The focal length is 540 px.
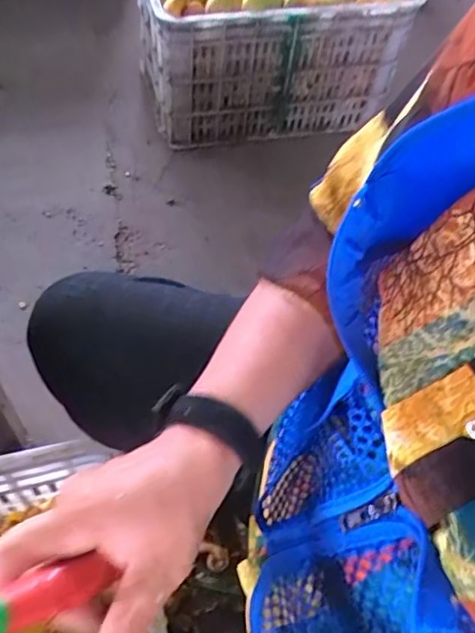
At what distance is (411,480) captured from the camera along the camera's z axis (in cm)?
21.2

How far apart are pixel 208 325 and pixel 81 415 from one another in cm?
15.1

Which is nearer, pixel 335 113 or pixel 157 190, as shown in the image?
pixel 157 190

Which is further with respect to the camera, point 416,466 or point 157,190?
point 157,190

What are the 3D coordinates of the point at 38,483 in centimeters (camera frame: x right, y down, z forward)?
(-20.7, 17.4, 54.1)

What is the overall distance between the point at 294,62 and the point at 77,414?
829 mm

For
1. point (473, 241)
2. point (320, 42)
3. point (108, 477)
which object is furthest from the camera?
point (320, 42)

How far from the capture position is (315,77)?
1108 mm

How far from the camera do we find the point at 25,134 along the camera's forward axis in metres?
1.039

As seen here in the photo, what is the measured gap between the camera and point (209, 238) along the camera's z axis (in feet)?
3.481

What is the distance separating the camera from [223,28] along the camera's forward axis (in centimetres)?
95.0

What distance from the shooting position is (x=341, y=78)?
3.705 ft

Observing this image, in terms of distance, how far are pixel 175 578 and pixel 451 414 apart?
0.144 m

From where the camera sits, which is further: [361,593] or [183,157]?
[183,157]

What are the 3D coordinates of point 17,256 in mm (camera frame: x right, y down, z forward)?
(-376, -101, 923)

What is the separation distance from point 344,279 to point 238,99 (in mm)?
955

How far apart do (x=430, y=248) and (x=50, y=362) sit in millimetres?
364

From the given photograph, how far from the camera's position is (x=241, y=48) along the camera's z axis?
100.3 centimetres

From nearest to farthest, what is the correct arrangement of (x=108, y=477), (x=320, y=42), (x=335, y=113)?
(x=108, y=477) → (x=320, y=42) → (x=335, y=113)

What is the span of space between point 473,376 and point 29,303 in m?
0.818

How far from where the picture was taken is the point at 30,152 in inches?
43.19

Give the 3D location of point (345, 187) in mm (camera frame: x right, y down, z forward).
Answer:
(65, -78, 346)

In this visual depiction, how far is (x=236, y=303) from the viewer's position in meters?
0.508
